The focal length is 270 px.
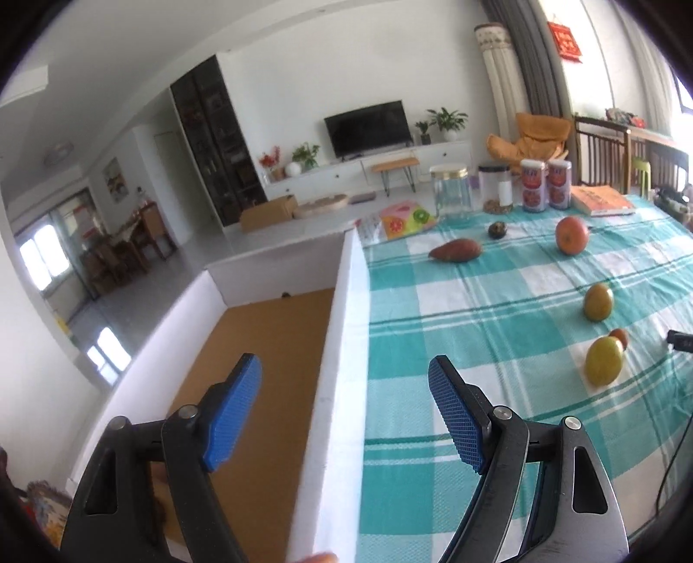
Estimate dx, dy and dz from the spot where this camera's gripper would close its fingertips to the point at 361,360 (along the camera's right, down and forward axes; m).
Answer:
(0.020, 0.046, 0.153)

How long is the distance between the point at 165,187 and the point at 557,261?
4.71 metres

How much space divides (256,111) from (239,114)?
0.735ft

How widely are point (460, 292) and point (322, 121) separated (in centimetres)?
288.7

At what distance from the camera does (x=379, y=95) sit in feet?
7.61

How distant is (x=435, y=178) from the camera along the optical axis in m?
0.53

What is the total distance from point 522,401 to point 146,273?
438.8 centimetres

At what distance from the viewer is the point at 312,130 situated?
2.63m

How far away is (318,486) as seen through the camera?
12.2 centimetres

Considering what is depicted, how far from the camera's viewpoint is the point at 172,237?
3.60 m

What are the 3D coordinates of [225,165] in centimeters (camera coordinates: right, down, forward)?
(-145.3, -149.1, 283.5)

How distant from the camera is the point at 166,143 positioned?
3.30 metres

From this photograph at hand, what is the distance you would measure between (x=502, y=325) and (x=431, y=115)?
2.87 m

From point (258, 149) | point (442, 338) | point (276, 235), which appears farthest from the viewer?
point (258, 149)

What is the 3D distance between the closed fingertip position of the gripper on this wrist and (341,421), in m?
0.08

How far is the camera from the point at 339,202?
2602mm

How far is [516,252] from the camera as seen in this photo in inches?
16.04

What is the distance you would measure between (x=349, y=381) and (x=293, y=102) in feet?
10.38

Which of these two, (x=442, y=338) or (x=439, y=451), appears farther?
(x=442, y=338)

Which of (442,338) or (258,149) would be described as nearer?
(442,338)

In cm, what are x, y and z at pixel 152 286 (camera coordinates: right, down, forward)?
(-231.2, 0.5, 264.5)

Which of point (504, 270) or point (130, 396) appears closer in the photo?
point (130, 396)

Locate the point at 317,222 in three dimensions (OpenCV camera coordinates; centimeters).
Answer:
(-24.6, -60.5, 248.7)

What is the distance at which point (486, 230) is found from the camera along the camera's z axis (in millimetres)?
497

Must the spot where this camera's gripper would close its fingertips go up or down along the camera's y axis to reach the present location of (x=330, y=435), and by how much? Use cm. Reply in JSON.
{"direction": "down", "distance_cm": 5.9}

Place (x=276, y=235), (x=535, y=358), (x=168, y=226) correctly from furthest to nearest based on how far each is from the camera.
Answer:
(x=168, y=226), (x=276, y=235), (x=535, y=358)

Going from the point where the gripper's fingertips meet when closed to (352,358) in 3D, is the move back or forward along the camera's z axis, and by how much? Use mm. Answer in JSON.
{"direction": "forward", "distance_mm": 115}
